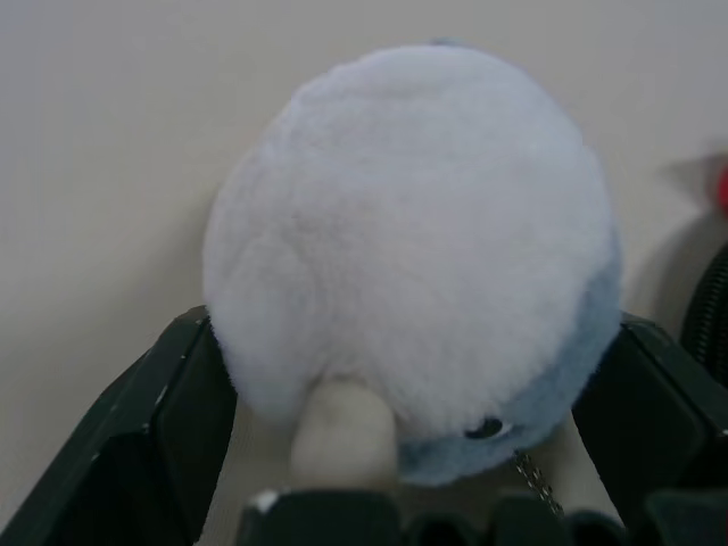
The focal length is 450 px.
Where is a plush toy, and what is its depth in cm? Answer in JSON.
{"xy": [422, 240], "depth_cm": 6.3}
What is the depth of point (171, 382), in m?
0.065
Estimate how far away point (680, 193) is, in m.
0.128
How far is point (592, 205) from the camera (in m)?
0.069
